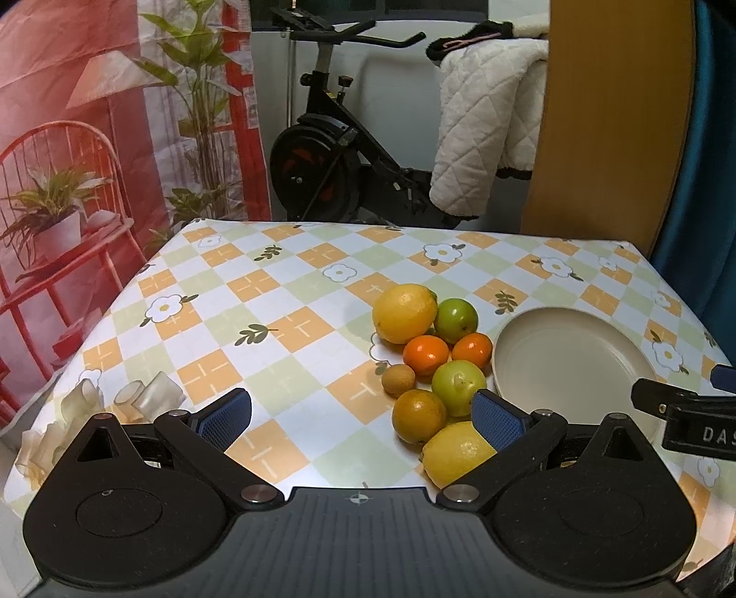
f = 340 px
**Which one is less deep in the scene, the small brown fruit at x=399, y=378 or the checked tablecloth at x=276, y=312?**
small brown fruit

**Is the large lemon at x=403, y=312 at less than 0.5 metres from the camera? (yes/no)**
yes

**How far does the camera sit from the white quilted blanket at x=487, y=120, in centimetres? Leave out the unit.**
69.6

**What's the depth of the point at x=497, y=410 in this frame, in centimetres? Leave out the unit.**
11.4

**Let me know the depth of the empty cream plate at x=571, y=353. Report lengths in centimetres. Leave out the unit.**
32.1

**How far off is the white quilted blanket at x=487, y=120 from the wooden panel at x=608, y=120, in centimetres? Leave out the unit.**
31.0

